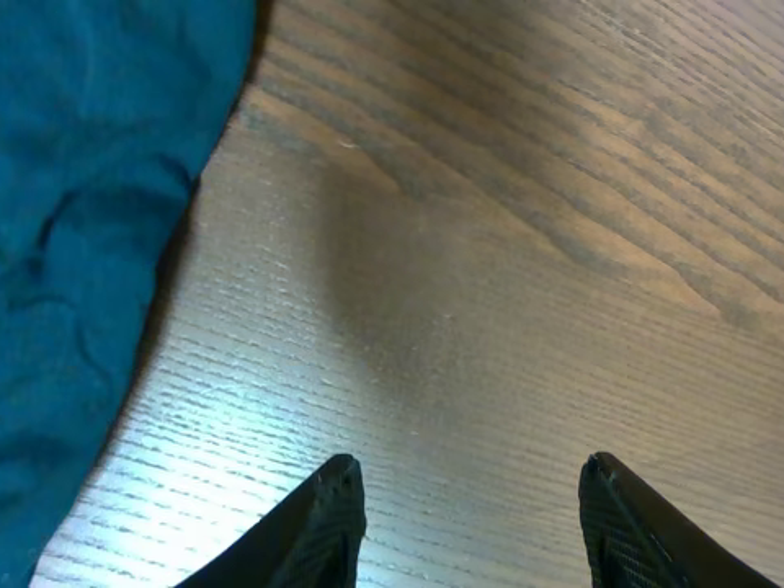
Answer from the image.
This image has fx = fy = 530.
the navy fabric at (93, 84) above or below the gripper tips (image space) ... Above
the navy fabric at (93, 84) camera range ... 16 cm
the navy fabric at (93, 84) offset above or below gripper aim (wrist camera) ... Up 6 cm
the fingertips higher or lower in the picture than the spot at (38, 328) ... Lower
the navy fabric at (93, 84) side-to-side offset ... Left 11 cm
